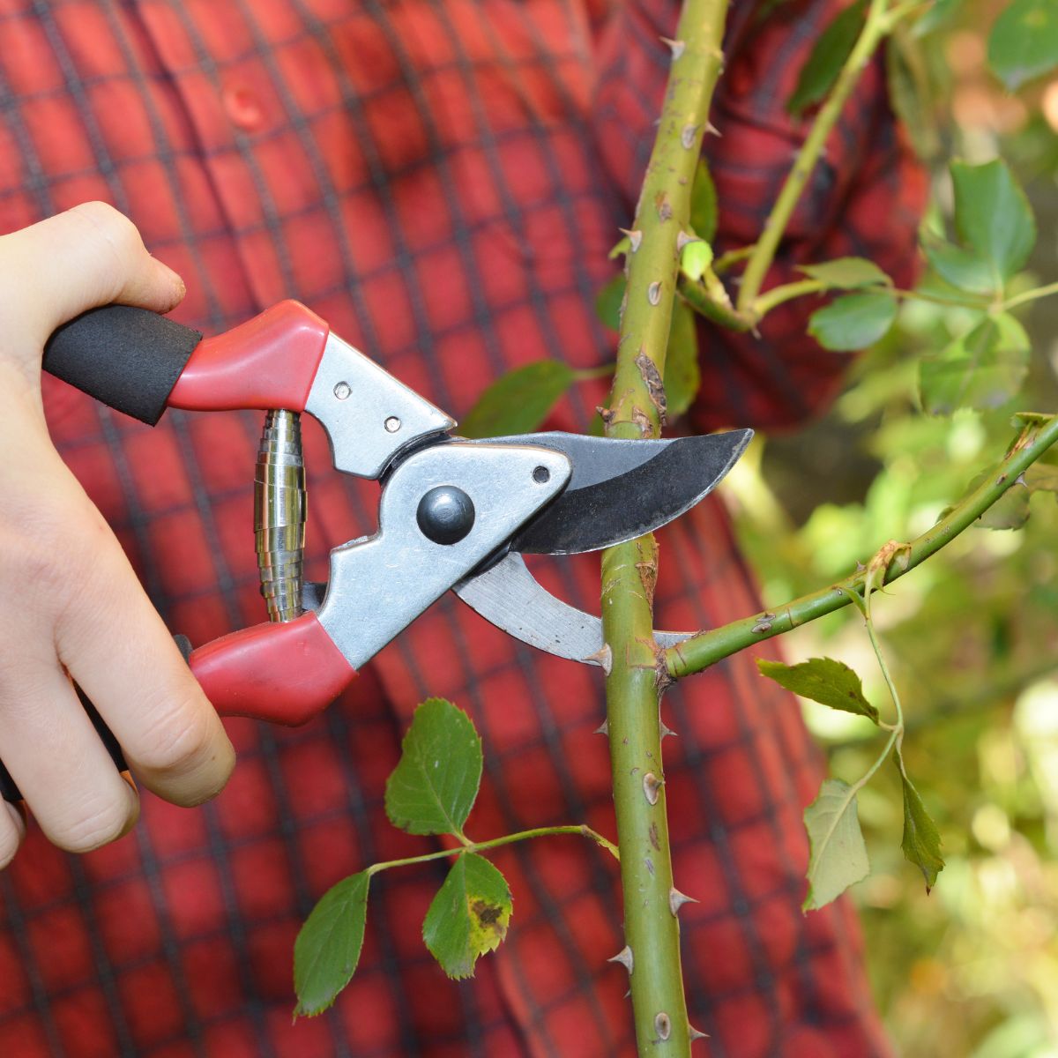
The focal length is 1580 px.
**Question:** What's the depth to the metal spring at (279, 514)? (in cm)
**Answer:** Approximately 32.8 cm

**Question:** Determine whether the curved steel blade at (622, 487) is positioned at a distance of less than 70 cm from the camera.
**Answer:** Yes

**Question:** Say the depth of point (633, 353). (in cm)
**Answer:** Approximately 31.4 cm

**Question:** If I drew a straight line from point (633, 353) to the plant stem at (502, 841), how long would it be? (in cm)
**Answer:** Approximately 9.9 cm

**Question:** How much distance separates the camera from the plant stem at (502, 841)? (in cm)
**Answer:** Approximately 30.1 cm

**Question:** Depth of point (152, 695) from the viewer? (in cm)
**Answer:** Approximately 30.6 cm

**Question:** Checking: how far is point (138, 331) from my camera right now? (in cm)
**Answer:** Approximately 31.9 cm

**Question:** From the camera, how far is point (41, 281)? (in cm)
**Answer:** Approximately 30.2 cm

